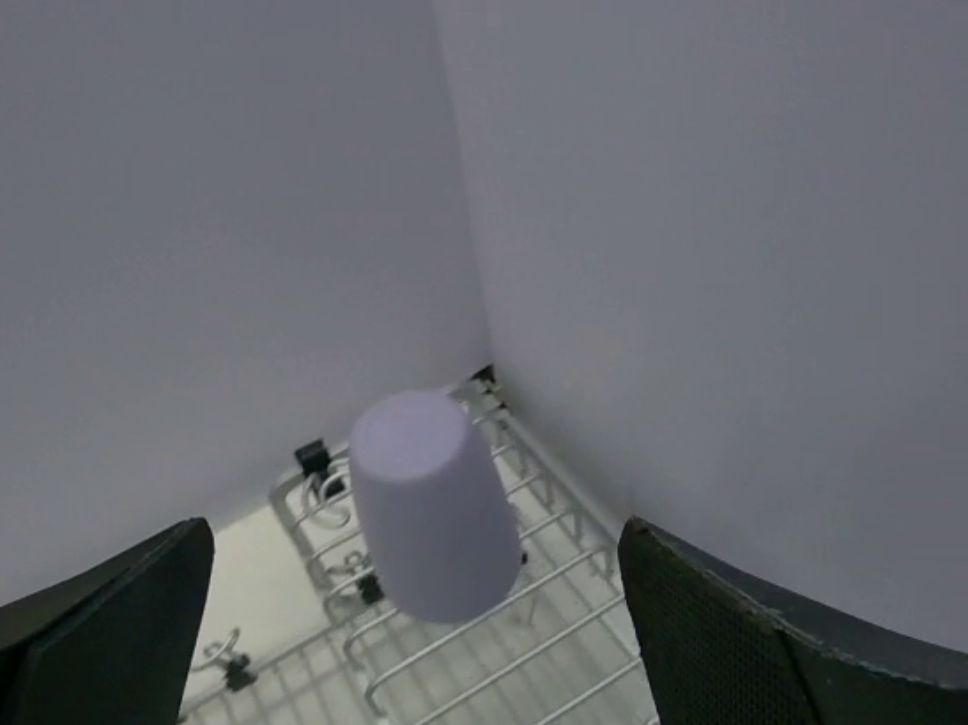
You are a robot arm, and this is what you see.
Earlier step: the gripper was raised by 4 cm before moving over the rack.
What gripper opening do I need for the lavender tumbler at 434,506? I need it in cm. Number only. 6.6
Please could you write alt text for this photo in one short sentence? An upside-down cup sits on a wire rack in a corner, seen between two gripper fingers.
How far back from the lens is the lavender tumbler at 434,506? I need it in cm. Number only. 28.7
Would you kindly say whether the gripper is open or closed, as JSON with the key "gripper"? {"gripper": "open"}
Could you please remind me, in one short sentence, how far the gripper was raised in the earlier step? The gripper was raised by 4 cm.
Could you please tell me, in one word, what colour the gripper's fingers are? Black
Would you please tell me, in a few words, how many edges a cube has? Twelve edges
